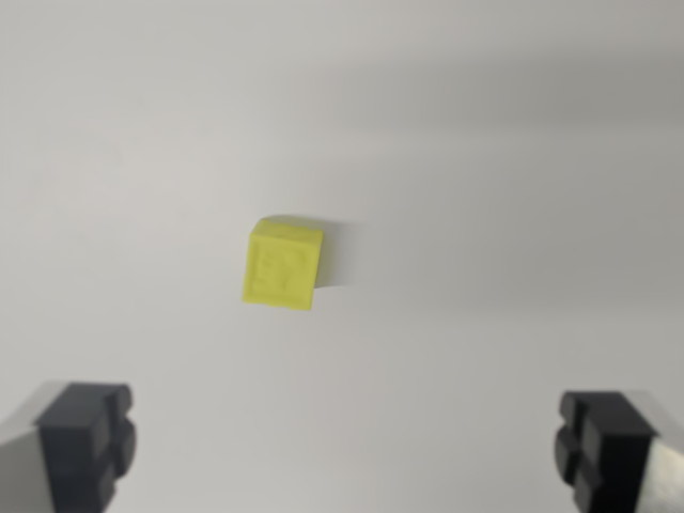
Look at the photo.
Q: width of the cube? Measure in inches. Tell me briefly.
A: About 2.1 inches, judging by the image.
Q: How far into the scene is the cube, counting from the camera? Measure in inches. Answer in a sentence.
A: The cube sits about 16.1 inches away.
